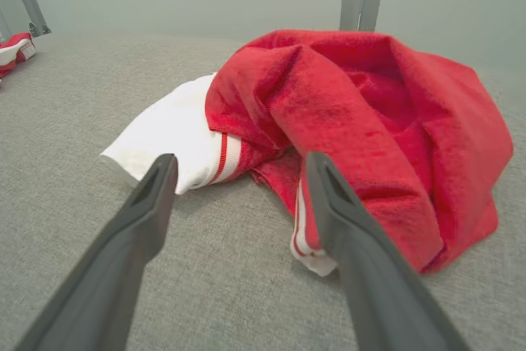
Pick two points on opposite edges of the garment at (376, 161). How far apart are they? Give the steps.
Physical size ~ 19.5 cm
Edges: (210, 74), (497, 225)
Apparent size = sqrt((497 - 210)**2 + (225 - 74)**2) = 324 px
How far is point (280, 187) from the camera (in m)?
0.199
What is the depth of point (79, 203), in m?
0.231
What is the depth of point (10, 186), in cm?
25.4
